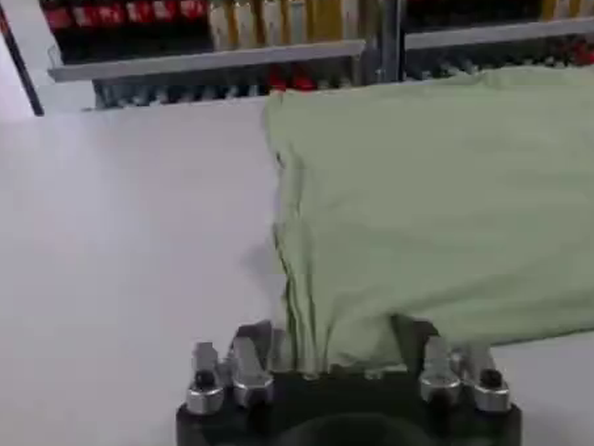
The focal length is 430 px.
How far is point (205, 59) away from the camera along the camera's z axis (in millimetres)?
1187

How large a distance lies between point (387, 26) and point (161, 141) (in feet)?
2.92

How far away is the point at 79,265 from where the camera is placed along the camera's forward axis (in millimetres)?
310

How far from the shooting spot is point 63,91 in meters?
1.64

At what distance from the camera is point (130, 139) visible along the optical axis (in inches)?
18.75

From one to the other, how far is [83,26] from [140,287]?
1.14 meters

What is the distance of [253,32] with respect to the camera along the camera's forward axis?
120.6cm

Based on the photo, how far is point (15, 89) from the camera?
6.058 ft

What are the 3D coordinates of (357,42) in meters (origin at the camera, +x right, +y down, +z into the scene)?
(0.170, -0.506, 1.215)

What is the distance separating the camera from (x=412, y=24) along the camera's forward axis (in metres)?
1.20

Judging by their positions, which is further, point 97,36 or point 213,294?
point 97,36

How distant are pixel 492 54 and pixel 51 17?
1267 mm

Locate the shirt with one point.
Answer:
[491, 203]

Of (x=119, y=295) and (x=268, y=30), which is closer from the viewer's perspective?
(x=119, y=295)

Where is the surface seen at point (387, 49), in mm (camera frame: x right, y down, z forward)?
(247, -474, 1177)

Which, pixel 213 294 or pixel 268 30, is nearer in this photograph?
pixel 213 294

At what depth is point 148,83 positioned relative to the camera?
50.42 inches

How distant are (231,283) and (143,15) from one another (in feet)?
3.68
